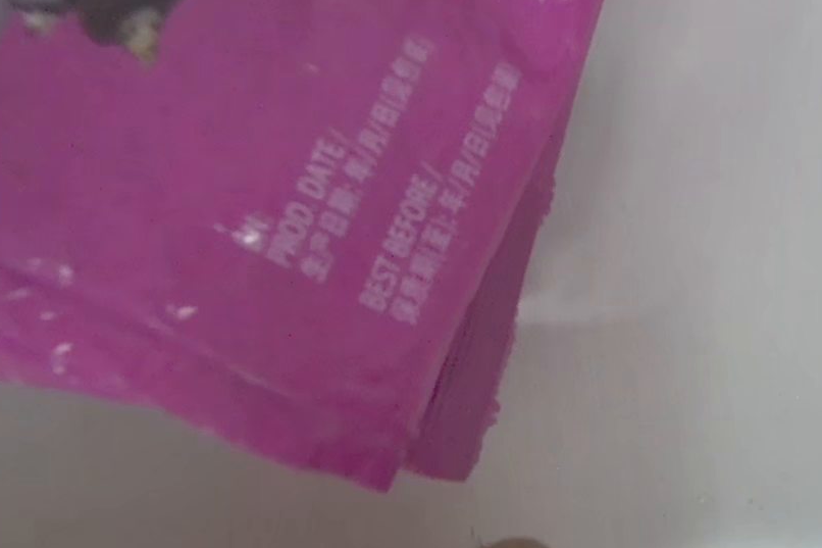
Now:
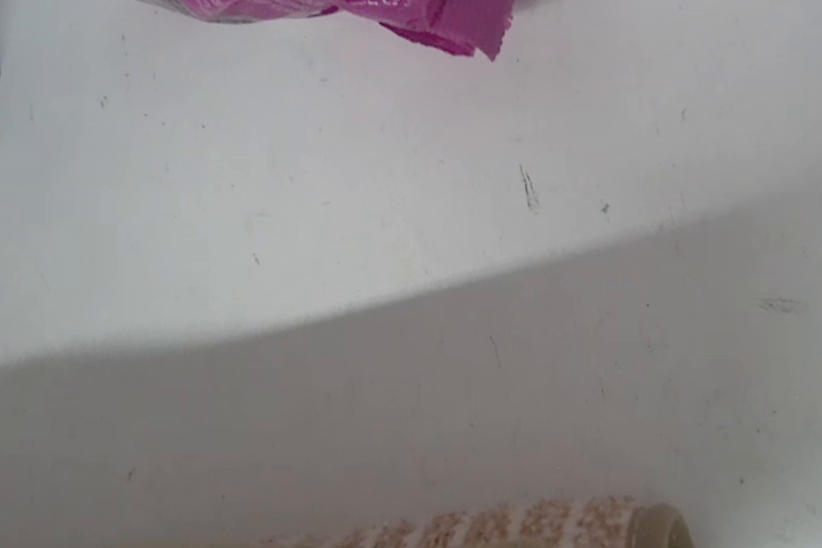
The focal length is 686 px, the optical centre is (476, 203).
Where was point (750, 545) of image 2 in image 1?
out of view
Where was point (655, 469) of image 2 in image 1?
out of view
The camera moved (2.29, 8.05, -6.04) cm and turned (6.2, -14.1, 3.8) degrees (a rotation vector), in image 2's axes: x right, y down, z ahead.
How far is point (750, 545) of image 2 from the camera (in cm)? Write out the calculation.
In image 1: out of view, so can't triangulate
Depth ≈ 14.6 cm
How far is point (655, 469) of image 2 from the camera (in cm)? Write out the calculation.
In image 1: out of view, so can't triangulate
Depth ≈ 15.4 cm
